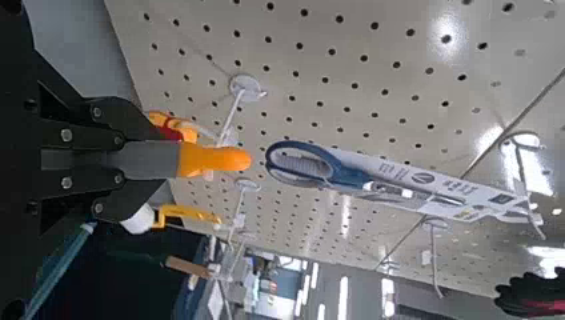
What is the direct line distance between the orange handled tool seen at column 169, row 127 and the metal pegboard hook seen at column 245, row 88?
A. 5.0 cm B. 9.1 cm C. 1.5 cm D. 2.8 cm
B
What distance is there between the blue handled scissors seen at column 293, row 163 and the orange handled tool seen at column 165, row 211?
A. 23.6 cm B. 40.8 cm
A
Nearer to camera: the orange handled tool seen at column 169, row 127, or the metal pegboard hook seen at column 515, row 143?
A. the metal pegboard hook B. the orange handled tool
B
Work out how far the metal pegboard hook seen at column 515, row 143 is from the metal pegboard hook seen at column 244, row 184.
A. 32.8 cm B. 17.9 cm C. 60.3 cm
A
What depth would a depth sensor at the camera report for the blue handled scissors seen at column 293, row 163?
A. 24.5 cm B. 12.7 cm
A
